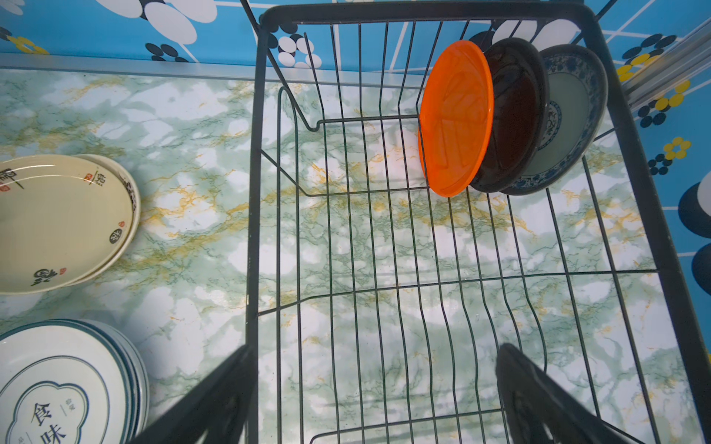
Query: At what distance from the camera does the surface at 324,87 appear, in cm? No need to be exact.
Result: 38
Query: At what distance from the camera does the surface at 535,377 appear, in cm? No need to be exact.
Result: 7
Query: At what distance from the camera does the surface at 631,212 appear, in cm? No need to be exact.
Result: 37
